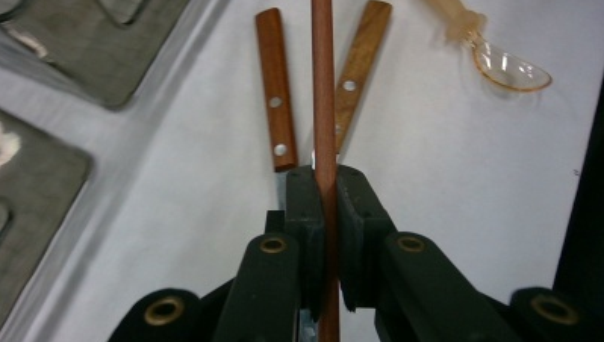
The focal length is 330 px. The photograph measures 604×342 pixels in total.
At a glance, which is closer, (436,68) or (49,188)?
(49,188)

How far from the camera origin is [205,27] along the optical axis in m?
0.201

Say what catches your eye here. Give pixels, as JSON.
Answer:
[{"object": "reddish-brown chopstick", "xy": [323, 79]}]

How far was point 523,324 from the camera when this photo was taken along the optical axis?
54 millimetres

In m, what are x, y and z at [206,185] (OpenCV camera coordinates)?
(-0.051, 0.008, 0.174)

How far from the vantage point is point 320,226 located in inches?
3.04

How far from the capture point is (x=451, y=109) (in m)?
0.180

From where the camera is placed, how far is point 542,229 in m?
0.162

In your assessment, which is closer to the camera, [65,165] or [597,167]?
[65,165]

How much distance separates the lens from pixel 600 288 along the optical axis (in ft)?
0.555

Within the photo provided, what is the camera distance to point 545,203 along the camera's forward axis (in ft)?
0.541

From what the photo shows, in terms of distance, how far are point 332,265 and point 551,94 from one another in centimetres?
17.1

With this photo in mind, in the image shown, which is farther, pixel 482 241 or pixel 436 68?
pixel 436 68

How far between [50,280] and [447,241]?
200 mm

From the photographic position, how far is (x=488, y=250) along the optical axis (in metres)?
0.160

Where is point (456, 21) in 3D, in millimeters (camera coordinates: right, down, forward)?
(86, -84, 184)

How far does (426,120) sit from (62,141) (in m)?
0.204

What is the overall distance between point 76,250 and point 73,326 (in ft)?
0.119
